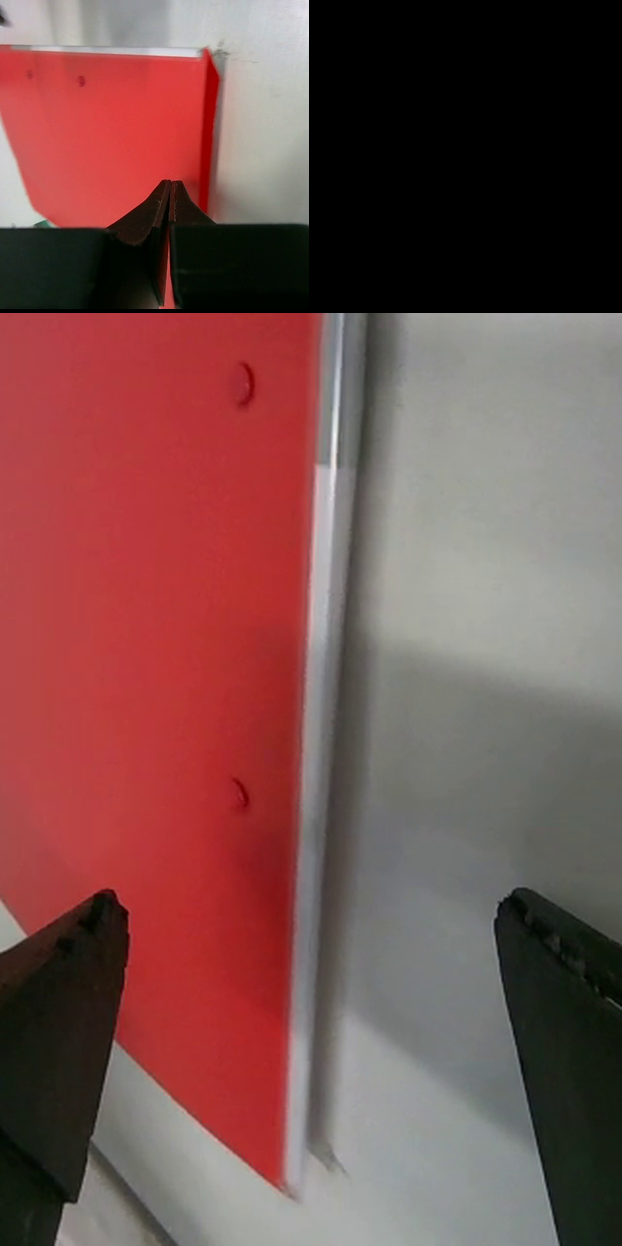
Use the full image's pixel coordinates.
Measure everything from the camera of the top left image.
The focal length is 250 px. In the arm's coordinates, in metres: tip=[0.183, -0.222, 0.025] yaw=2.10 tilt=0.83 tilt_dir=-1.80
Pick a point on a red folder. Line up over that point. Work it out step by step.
Red folder: at (103, 128)
Going straight down, the gripper lands at: (188, 176)
Offset right in the picture ≈ -0.082 m
Offset up in the picture ≈ 0.020 m
Picture right, in the arm's axes = (cos(yaw), sin(yaw)) = (cos(2.10), sin(2.10)) = (-0.505, 0.863)
Picture up, in the arm's axes = (-sin(yaw), cos(yaw)) = (-0.863, -0.505)
Move = offset right * picture right + offset up * picture up = -0.082 * (-0.505, 0.863) + 0.020 * (-0.863, -0.505) = (0.024, -0.081) m
Target = tip + move = (0.183, -0.222) + (0.024, -0.081) = (0.207, -0.303) m
Distance to move = sqrt(0.024^2 + (-0.081)^2) = 0.084 m
Lined up to begin with (within 0.02 m)? 0.084 >= 0.02, so no
